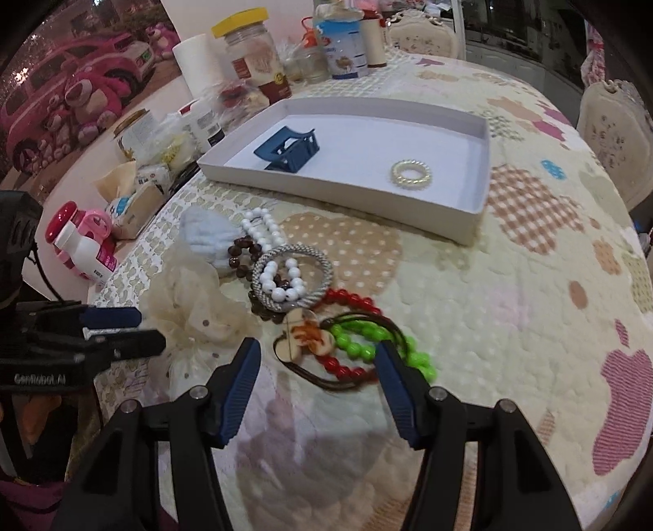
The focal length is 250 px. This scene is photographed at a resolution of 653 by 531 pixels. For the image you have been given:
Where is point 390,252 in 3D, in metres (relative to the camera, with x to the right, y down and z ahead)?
(0.058, -0.021, 0.184)

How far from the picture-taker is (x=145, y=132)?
0.304 meters

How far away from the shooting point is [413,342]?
131 mm

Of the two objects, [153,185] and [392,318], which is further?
[153,185]

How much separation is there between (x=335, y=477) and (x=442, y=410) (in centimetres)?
9.3

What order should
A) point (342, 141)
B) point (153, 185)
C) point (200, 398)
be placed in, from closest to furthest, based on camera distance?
point (200, 398), point (342, 141), point (153, 185)

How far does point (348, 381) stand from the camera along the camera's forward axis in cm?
14.1

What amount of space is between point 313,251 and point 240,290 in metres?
0.069

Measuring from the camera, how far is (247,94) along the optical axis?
0.384 metres

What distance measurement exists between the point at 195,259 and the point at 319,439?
142 mm

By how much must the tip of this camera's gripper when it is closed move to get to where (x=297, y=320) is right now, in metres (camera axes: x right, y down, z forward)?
(-0.012, -0.011, 0.026)

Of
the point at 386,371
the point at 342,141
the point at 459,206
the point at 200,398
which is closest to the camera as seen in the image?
the point at 200,398

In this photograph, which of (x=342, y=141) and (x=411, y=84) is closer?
(x=342, y=141)

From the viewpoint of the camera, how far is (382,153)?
25.0 centimetres

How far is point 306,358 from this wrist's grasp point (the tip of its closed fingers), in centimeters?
3.3

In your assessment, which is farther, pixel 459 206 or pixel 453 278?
pixel 459 206

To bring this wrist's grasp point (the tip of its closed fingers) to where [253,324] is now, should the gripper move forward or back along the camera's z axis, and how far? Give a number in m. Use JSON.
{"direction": "forward", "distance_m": 0.043}

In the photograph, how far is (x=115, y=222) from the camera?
28.5 centimetres

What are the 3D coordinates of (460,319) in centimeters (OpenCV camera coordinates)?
(9.7, 2.7, 14.4)

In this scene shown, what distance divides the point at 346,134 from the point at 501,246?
238 mm

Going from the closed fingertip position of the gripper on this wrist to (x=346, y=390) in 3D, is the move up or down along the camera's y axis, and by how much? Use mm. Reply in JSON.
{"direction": "down", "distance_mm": 31}

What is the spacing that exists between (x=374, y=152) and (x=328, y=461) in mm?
293

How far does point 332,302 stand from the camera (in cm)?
17.4

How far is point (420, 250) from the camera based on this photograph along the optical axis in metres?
0.179

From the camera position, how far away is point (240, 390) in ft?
0.290

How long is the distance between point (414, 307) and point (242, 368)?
4.57 inches

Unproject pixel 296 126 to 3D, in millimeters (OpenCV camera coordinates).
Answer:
(-29, -243, 344)
